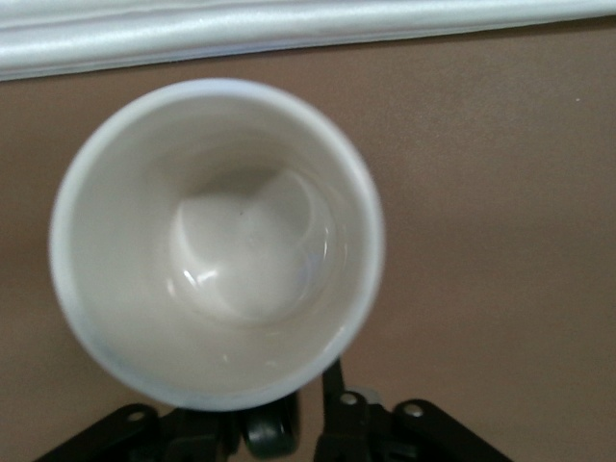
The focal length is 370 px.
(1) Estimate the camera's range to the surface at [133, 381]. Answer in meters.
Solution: Roughly 0.111 meters from the viewpoint.
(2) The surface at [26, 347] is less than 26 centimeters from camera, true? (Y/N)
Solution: Y
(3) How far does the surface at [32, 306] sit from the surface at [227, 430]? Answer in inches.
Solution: It comes to 5.8 inches.
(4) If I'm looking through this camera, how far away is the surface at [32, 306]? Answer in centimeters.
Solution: It's about 19.4 centimeters away.
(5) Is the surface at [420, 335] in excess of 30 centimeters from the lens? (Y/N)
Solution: N
